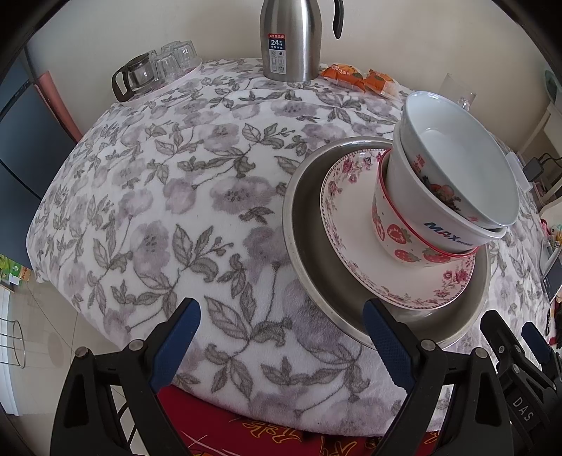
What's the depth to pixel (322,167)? About 0.203 m.
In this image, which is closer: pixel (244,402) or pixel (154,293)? Pixel (244,402).
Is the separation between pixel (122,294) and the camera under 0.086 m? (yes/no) No.
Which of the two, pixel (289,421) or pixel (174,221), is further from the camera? Pixel (174,221).
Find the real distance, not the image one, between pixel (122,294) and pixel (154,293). About 0.052 m.
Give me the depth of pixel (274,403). About 0.165 m.
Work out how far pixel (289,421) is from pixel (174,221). About 0.259 m.
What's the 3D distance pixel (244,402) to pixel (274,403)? About 0.030 m.
